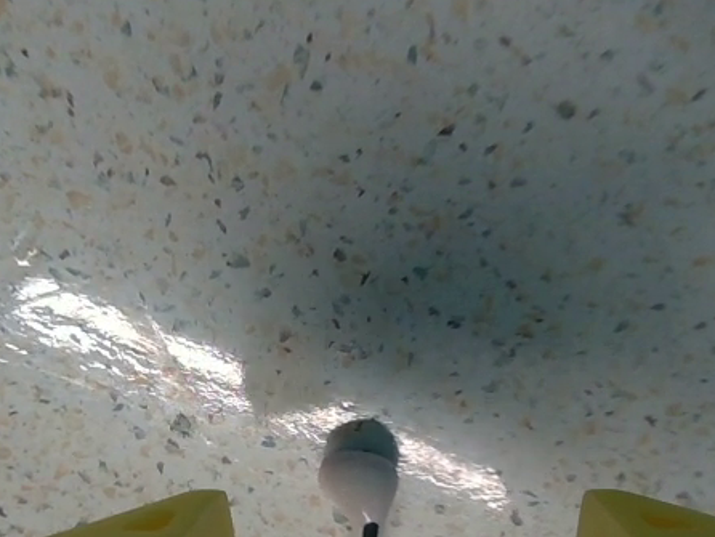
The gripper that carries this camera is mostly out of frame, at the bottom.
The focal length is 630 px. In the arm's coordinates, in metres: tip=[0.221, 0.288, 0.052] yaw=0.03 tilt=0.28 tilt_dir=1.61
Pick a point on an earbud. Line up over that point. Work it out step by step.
Earbud: at (358, 480)
Spot straight below the gripper: (403, 420)
Error right in the image ~ -0.009 m
Error up in the image ~ -0.009 m
Image right, in the arm's axes = (cos(yaw), sin(yaw)) = (cos(0.03), sin(0.03)) = (1.000, 0.030)
Image up, in the arm's axes = (-sin(yaw), cos(yaw)) = (-0.030, 1.000)
Move = error right * image right + error up * image up = -0.009 * (1.000, 0.030) + (-0.009) * (-0.030, 1.000) = (-0.009, -0.009) m
Target = tip + move = (0.221, 0.288) + (-0.009, -0.009) = (0.212, 0.279) m
Length of the move = sqrt((-0.009)**2 + (-0.009)**2) = 0.013 m
Lined up already (within 0.02 m)? 0.013 < 0.02, so yes
